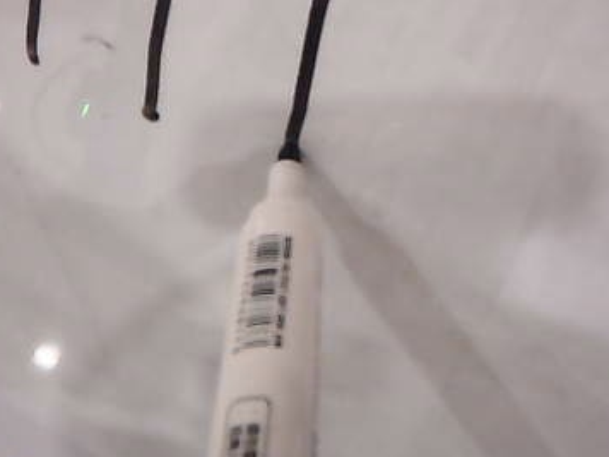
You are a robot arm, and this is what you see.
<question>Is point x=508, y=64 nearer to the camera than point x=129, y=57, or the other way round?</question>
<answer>Point x=508, y=64.</answer>
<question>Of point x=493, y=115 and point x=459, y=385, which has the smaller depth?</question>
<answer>Point x=493, y=115.</answer>
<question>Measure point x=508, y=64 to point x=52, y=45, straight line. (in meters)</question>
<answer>Roughly 0.096 m.</answer>
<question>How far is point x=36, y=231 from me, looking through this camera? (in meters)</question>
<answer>Roughly 0.198 m.</answer>
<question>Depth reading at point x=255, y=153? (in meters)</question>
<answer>Roughly 0.164 m.</answer>
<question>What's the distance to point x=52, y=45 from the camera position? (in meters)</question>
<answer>Roughly 0.169 m.</answer>
